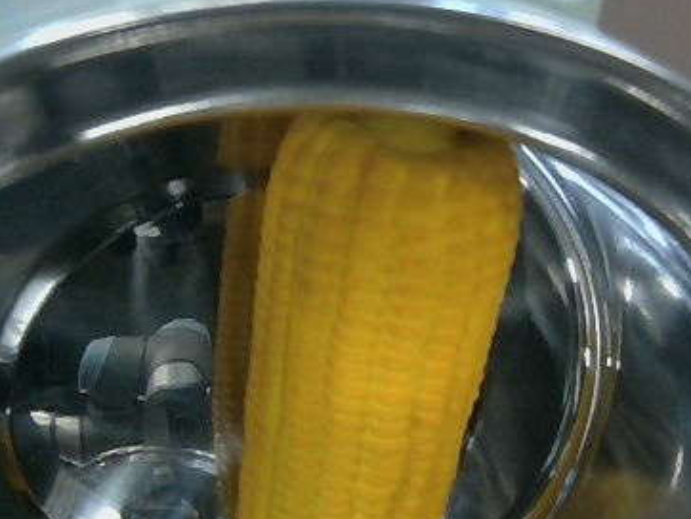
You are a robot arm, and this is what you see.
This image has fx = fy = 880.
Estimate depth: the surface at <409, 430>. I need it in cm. 18.7 cm
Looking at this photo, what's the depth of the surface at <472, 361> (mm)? 183 mm
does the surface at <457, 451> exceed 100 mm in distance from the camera Yes
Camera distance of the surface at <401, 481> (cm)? 19.2 cm
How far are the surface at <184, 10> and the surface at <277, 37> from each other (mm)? 13 mm
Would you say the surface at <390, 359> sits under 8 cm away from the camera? No
